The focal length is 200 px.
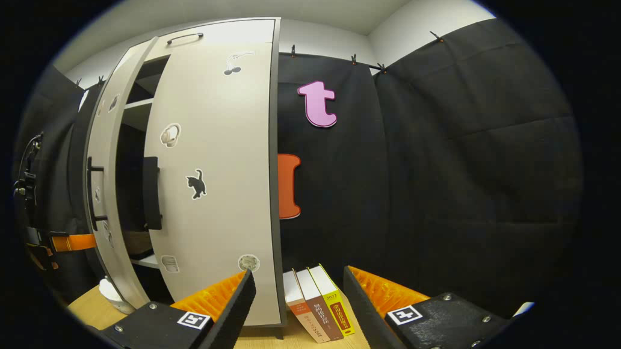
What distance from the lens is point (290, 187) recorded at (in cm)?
74.3

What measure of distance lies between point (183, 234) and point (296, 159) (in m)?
0.54

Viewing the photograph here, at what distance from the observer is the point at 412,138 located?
0.86 metres

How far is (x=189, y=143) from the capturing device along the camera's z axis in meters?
0.31

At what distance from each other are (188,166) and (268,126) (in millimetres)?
180

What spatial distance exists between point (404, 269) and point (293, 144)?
0.89 meters

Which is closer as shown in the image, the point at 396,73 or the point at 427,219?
the point at 427,219

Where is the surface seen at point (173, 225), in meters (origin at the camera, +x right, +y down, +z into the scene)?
(-0.262, 0.112, 0.289)

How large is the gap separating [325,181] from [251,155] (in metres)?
0.52

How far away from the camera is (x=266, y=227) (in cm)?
35.2

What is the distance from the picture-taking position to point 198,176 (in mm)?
311

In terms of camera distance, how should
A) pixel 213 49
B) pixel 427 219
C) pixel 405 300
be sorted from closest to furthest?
1. pixel 405 300
2. pixel 213 49
3. pixel 427 219

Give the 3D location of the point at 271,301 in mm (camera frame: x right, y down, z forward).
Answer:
(-85, 336, 351)

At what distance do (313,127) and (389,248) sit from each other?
803 millimetres

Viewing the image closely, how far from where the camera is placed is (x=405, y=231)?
2.746 feet

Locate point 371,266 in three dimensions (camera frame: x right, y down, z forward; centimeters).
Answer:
(33.0, 54.1, 86.3)

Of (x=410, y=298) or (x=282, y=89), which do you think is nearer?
(x=410, y=298)

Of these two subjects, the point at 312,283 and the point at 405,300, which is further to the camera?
the point at 312,283

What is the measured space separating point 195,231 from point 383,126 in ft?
3.27

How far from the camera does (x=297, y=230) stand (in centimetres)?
77.9

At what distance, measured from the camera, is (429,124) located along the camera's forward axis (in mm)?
758

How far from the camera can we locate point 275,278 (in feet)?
1.16

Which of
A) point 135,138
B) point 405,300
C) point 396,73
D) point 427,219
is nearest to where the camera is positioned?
point 405,300
